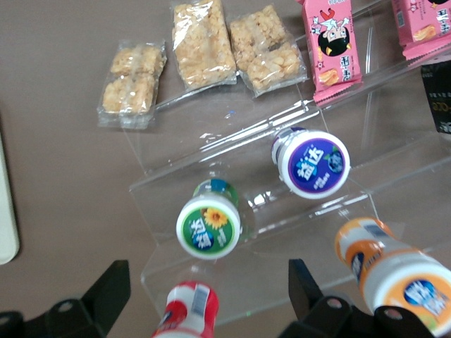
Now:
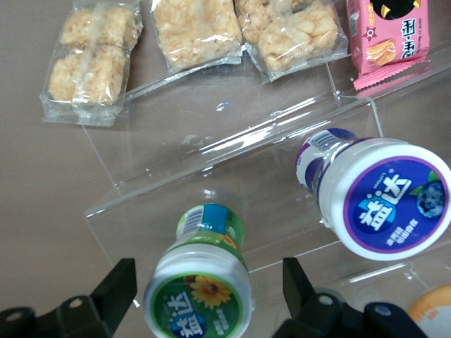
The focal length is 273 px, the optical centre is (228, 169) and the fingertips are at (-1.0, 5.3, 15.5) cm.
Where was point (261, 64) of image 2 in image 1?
[249, 85]
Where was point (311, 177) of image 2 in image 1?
[277, 156]
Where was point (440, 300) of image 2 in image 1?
[352, 225]
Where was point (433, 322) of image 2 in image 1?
[346, 238]
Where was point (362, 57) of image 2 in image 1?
[316, 80]
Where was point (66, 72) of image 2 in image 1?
[115, 92]
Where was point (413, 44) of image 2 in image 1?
[349, 72]
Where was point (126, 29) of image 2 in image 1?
[156, 61]
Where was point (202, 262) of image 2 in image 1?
[210, 200]
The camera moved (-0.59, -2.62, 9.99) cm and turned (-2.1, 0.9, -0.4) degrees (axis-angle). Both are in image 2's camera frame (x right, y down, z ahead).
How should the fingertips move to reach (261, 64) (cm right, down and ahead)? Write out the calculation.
Match in image 1: (249, 85)
Lens distortion: small
Without the rotation = (249, 85) rotated by (2.1, -0.9, 0.4) degrees = (246, 74)
Disparity in x = 246 - 261 = -15 px
Pixels from centre = 246 - 228 = 18 px
Depth = (focal length * move right - pixels from centre * move ahead) / disparity = (273 * (-0.59) - 18 * 9.99) / (-15) = (-161.07 - 179.82) / (-15) = -340.89 / (-15) = 22.7 cm
Right of the camera = (x - centre x) * depth / focal length = (261 - 228) * 22.7 / 273 = 2.7 cm
Down from the camera = (y - centre y) * depth / focal length = (64 - 169) * 22.7 / 273 = -8.7 cm
Offset = (right, down, depth) - fingertips = (2.7, -8.7, 22.7) - (-1.0, 5.3, 15.5) = (3.7, -14.0, 7.2) cm
Would the fingertips close on that exact spot? no
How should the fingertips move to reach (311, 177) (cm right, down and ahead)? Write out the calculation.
Match in image 1: (277, 156)
Lens distortion: small
Without the rotation = (277, 156) rotated by (2.1, -0.9, 0.4) degrees = (273, 146)
Disparity in x = 273 - 311 = -38 px
Pixels from centre = 273 - 228 = 45 px
Depth = (focal length * move right - pixels from centre * move ahead) / disparity = (273 * (-0.59) - 45 * 9.99) / (-38) = (-161.07 - 449.55) / (-38) = -610.62 / (-38) = 16.1 cm
Right of the camera = (x - centre x) * depth / focal length = (311 - 228) * 16.1 / 273 = 4.9 cm
Down from the camera = (y - centre y) * depth / focal length = (177 - 169) * 16.1 / 273 = 0.5 cm
Offset = (right, down, depth) - fingertips = (4.9, 0.5, 16.1) - (-1.0, 5.3, 15.5) = (5.9, -4.8, 0.6) cm
Would the fingertips close on that exact spot? no
